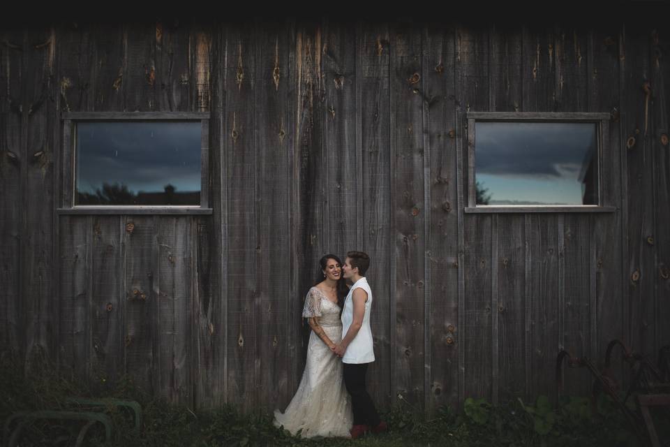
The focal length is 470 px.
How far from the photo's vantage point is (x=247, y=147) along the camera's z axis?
4613 millimetres

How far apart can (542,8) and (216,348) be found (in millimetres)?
4692

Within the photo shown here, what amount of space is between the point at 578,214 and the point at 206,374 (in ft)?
13.2

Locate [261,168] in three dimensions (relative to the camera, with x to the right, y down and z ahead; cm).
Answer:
(-72, -54, 461)

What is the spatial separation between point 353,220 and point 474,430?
2.27 metres

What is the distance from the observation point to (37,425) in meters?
3.86

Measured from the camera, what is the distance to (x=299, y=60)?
4656 mm

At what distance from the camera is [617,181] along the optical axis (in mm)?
4750

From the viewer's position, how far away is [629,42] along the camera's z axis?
15.7 ft

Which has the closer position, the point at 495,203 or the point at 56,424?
the point at 56,424

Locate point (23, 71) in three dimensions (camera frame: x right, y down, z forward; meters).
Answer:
(-3.04, -1.48, 4.59)

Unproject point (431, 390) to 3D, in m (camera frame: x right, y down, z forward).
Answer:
(0.95, 1.64, 4.61)

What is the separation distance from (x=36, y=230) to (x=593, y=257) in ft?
18.0

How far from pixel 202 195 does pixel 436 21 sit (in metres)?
2.91

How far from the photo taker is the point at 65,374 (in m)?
4.48

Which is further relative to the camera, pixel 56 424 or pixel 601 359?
pixel 601 359

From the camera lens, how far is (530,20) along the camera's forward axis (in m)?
4.77

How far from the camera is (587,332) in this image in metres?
4.70

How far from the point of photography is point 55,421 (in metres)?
3.97

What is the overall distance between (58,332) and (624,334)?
555 cm
